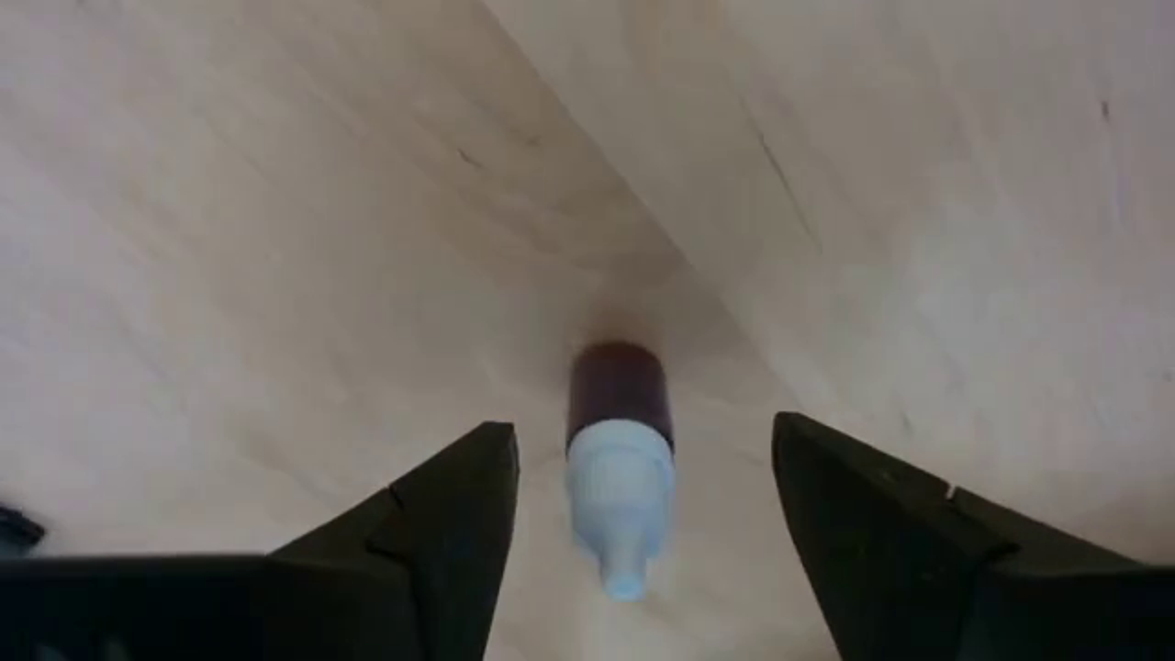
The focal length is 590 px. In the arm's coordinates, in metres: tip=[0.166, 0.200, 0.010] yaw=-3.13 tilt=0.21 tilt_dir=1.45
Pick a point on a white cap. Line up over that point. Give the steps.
White cap: at (617, 456)
Spot straight below the gripper: (648, 433)
Error right in the image: about -0.006 m
Error up in the image: about 0.006 m, after correcting for the viewing angle (in raw pixels, the point is below the landing spot)
Image right, in the arm's axes = (cos(yaw), sin(yaw)) = (cos(-3.13), sin(-3.13)) = (-1.000, -0.012)
Image up, in the arm's axes = (-sin(yaw), cos(yaw)) = (0.012, -1.000)
Move = error right * image right + error up * image up = -0.006 * (-1.000, -0.012) + 0.006 * (0.012, -1.000) = (0.006, -0.006) m
Target = tip + move = (0.166, 0.200) + (0.006, -0.006) = (0.172, 0.194) m
Length of the move = sqrt(0.006^2 + (-0.006)^2) = 0.008 m
Already lined up (within 0.02 m)? 0.008 < 0.02, so yes
